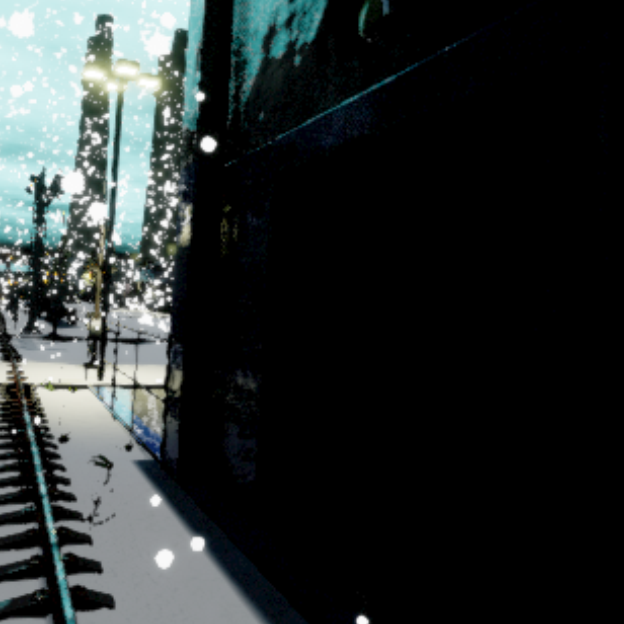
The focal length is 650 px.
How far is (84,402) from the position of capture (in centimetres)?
1671

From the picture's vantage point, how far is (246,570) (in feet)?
23.5

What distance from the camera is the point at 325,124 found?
7.26 m

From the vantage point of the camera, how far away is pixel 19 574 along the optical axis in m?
6.07

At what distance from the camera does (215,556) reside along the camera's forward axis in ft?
24.5

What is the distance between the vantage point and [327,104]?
23.7ft

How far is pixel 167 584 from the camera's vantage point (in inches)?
260

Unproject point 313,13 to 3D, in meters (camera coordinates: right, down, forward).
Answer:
(-0.02, -3.67, 7.63)

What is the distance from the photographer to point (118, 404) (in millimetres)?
16571

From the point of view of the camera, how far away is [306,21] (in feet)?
25.5
